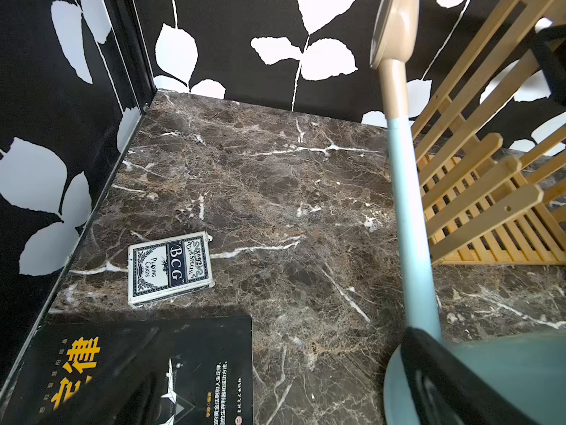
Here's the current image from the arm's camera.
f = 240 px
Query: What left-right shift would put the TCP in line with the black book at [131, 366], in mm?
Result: 46 millimetres left.
